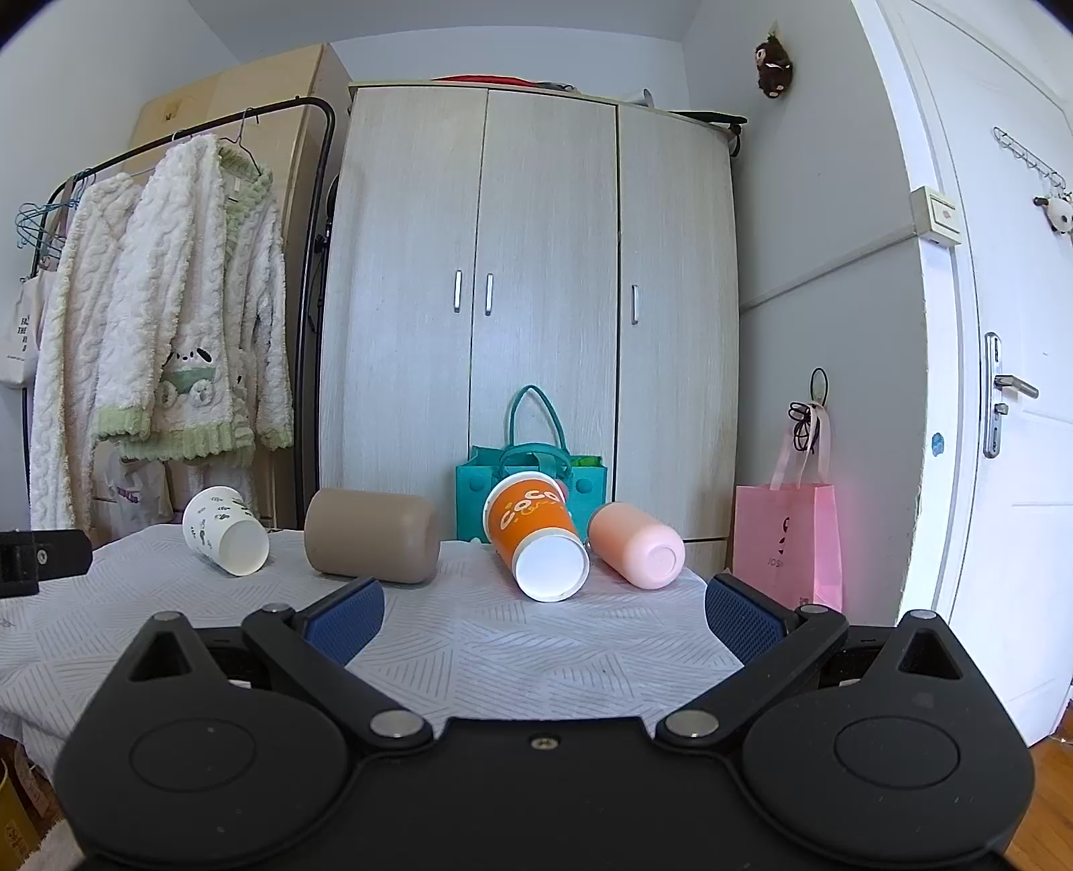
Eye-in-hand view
Input: Should someone behind the camera, looking the same way, grab the pink bag at column 788, row 551 with their right or left hand to avoid reaching across their body?
Output: right
Input: To centre the white leaf-printed cup at column 221, row 527 by trimming the frame, which side should I trim, left or right?
Output: right
Input: Which way, right or left in the camera's view, would the orange cup at column 530, row 530 move if kicked on the side turned away from the white leaf-printed cup at column 221, row 527?
Output: left
